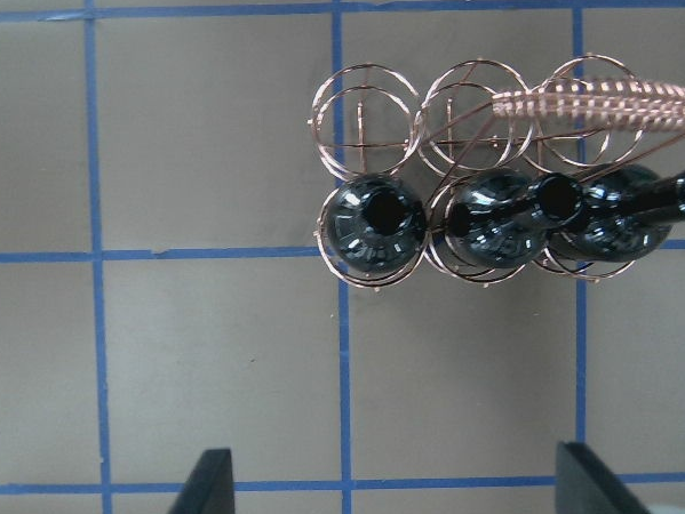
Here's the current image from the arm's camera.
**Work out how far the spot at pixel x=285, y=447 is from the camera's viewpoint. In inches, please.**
21.2in.

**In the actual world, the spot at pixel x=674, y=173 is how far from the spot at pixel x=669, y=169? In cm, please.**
0.6cm.

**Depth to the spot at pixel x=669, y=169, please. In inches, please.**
20.3in.

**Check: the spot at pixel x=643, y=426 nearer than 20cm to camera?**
Nope.

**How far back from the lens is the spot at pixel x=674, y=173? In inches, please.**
20.3in.

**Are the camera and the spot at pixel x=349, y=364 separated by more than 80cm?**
Nope.

